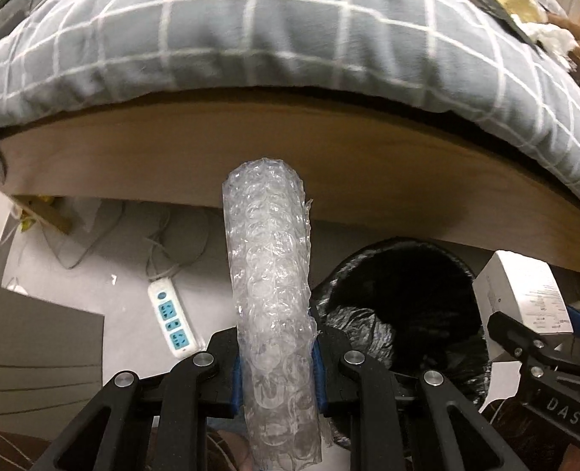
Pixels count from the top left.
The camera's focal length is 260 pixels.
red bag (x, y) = Red bag not visible
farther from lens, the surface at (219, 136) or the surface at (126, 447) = surface at (219, 136)
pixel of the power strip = (171, 316)
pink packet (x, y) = Not visible
